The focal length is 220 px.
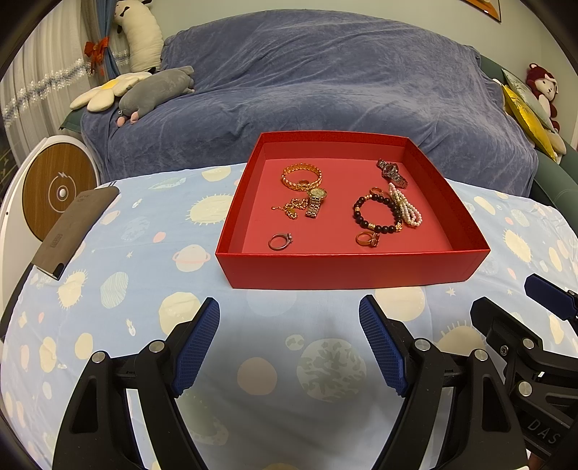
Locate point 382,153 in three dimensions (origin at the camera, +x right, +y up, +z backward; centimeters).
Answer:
(15.1, 14.7, -32.4)

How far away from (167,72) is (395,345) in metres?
1.303

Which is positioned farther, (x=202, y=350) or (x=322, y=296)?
(x=322, y=296)

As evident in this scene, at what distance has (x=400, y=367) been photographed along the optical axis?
0.205ft

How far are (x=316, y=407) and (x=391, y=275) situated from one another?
0.118 metres

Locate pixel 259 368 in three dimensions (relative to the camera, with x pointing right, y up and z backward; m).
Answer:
(-0.023, -0.093, -0.147)

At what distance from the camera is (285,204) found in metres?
0.264

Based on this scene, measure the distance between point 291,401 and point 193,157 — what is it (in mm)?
835

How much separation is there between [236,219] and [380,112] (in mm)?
668

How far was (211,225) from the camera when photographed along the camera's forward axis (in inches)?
9.88

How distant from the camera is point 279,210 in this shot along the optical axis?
262 mm

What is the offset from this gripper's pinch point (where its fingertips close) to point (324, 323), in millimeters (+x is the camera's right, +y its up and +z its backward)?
(27, -29, -39)

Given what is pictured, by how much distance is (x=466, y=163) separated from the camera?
2.021ft

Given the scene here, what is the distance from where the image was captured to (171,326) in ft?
0.552

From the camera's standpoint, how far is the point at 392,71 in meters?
0.759

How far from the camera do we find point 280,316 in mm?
176

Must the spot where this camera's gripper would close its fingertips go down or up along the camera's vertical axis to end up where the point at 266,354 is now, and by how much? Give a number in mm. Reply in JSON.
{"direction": "down", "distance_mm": 49}

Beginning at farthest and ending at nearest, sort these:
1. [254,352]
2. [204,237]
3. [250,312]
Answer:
[204,237], [250,312], [254,352]

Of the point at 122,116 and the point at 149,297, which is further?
the point at 122,116

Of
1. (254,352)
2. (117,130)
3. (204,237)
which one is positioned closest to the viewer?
(254,352)

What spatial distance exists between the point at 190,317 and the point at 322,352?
0.115 m

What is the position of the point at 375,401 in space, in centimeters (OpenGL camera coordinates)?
(6.2, -11.4, -12.4)

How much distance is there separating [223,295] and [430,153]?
799 millimetres

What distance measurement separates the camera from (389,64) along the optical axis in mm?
749

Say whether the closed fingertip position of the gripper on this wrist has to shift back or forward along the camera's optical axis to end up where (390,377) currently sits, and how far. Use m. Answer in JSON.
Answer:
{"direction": "back", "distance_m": 0.063}

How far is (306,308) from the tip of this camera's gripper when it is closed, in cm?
5.4

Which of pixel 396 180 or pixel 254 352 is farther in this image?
pixel 396 180
